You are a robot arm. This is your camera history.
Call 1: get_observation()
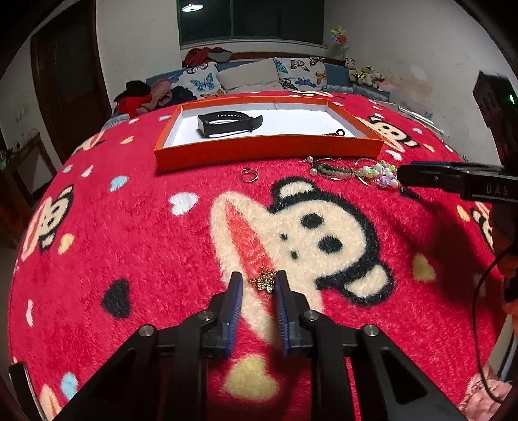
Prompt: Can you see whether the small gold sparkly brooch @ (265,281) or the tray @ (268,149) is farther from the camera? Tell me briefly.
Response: The tray is more distant.

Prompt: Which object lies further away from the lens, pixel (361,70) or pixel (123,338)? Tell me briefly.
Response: Pixel (361,70) is the farther one.

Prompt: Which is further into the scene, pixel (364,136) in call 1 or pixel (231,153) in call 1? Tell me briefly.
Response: Pixel (364,136) in call 1 is the farther one.

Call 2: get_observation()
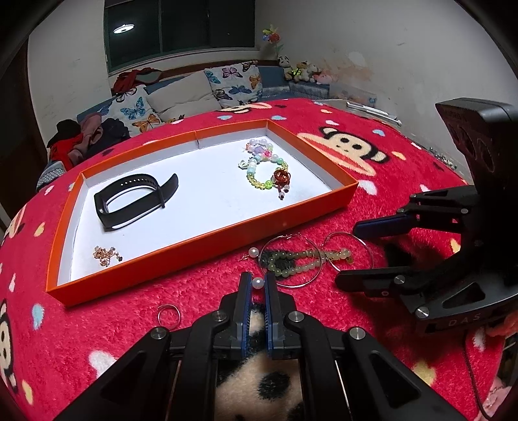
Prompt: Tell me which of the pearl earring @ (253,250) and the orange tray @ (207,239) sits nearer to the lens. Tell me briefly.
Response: The orange tray, I think.

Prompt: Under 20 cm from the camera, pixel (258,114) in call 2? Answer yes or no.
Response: no

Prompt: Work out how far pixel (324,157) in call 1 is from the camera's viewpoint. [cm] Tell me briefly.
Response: About 23.7 cm from the camera.

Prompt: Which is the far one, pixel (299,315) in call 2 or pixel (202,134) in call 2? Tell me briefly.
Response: I think pixel (202,134) in call 2.

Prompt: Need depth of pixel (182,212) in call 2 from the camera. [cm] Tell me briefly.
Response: It's about 18.0 cm away.

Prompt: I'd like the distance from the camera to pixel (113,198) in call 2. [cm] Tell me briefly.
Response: Pixel (113,198) in call 2 sits about 19.3 cm away.

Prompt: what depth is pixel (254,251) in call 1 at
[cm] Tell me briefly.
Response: Depth: 14.5 cm.

